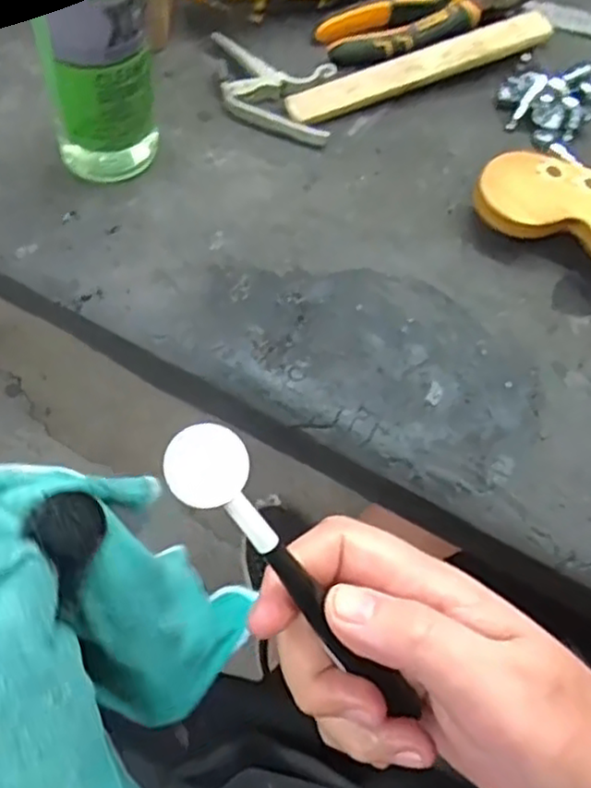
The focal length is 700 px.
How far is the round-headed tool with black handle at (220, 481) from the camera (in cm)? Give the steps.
Opposite edges: (170, 440), (422, 701)
Actual span ≈ 12.7 cm
Span in pixels = √((422 − 170)² + (701 − 440)²) = 363 px
Distance from the camera = focal length × actual span ÷ span in pixels = 700 × 12.7 ÷ 363 = 24.5 cm
